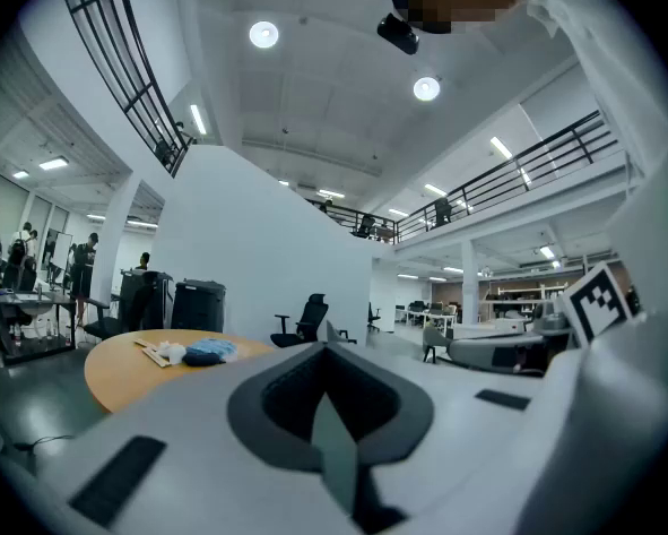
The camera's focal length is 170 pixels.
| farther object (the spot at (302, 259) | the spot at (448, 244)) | spot at (448, 244) |
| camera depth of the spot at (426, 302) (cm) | 752 |
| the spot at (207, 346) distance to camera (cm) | 69 |
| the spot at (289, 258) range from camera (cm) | 265 |
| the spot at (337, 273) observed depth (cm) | 292 |
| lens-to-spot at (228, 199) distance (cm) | 236 |
